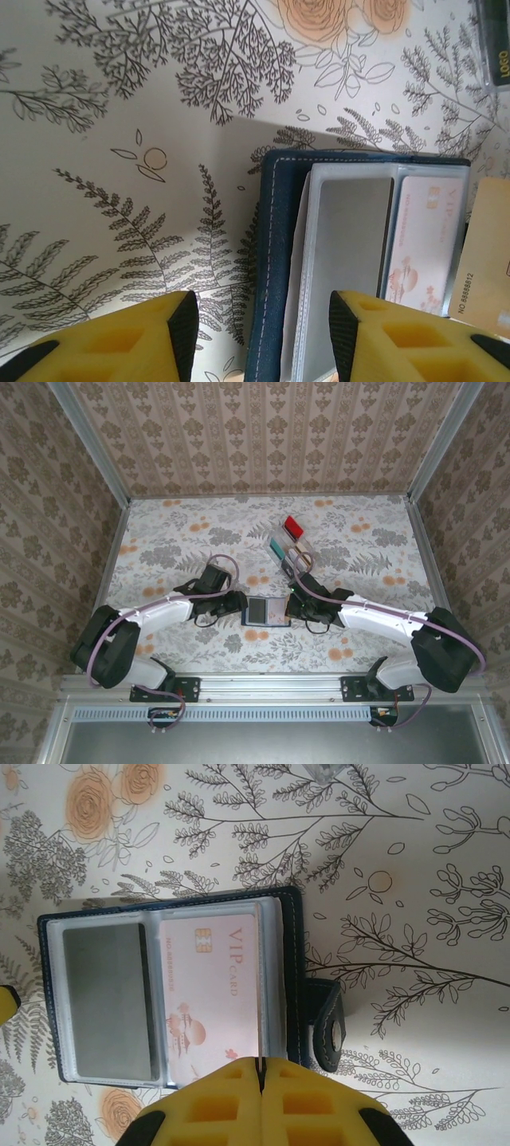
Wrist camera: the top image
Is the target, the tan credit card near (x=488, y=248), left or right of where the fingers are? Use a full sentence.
The tan credit card near (x=488, y=248) is positioned to the gripper's right.

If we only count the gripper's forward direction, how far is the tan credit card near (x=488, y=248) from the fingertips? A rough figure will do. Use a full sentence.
Measured along the approach axis, the fingertips are short of the tan credit card near (x=488, y=248) by 7cm.

